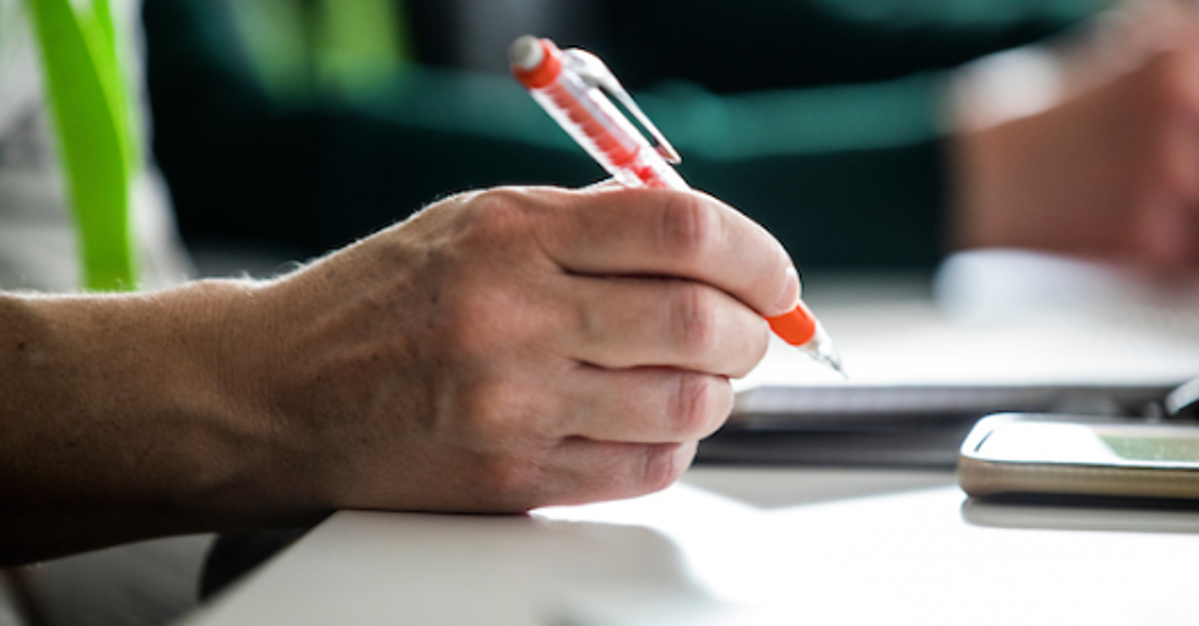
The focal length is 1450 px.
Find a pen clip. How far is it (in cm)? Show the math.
Pixel: (621, 96)
Edges: (571, 51), (680, 159)
Size in pixels = √((680 − 571)² + (159 − 51)²) = 153 px
Physical size ≈ 4.1 cm
Depth = focal length × physical size ÷ size in pixels = 1450 × 4.1 ÷ 153 = 38.9 cm
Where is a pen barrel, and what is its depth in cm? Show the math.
Pixel: (605, 134)
Edges: (548, 85), (686, 187)
Size in pixels = √((686 − 548)² + (187 − 85)²) = 172 px
Physical size ≈ 4.7 cm
Depth = focal length × physical size ÷ size in pixels = 1450 × 4.7 ÷ 172 = 39.6 cm
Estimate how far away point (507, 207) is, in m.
0.396
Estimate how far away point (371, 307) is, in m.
0.402
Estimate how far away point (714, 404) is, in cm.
40.2
